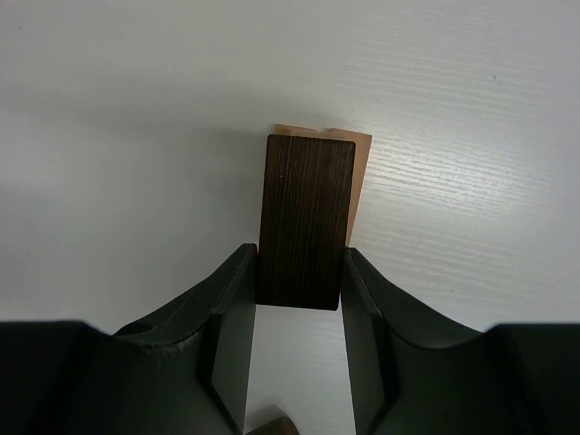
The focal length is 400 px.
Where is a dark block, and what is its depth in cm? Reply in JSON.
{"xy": [308, 170], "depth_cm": 13.2}
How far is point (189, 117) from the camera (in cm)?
24.3
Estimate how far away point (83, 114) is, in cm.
24.5
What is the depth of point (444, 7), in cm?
23.2
